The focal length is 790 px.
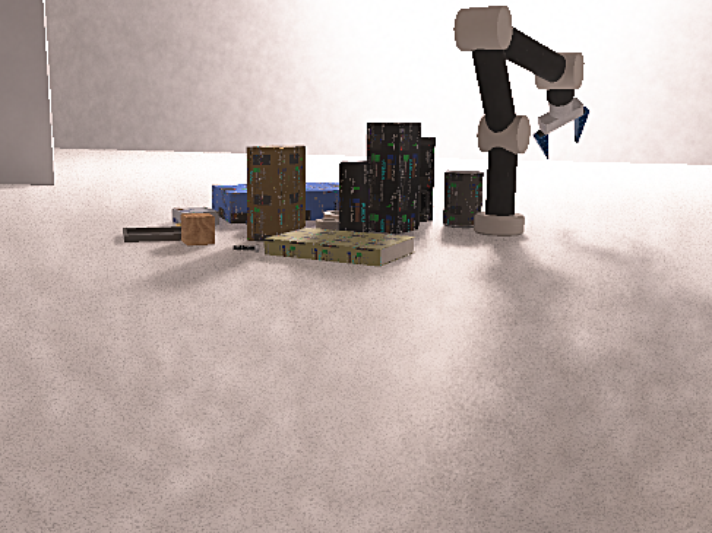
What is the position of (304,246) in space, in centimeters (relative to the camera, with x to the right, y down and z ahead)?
(-7.7, -3.1, 118.9)

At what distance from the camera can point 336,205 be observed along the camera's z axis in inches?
64.29

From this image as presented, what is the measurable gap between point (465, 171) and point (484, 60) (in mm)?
248

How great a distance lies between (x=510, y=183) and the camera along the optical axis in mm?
1443

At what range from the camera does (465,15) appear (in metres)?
1.301

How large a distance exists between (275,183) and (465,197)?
400mm

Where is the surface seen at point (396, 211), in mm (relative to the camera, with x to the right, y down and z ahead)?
(74, -101, 1442)

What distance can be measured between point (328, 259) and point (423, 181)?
49.3cm

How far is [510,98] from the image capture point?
1387 mm

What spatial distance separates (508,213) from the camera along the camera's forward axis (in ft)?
4.762

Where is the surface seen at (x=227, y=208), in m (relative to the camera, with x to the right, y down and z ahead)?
(-0.258, -0.118, 1.579)

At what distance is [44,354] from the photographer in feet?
2.305

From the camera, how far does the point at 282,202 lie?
1326 mm

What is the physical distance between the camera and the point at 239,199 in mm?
1556

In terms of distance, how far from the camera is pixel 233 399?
0.602m
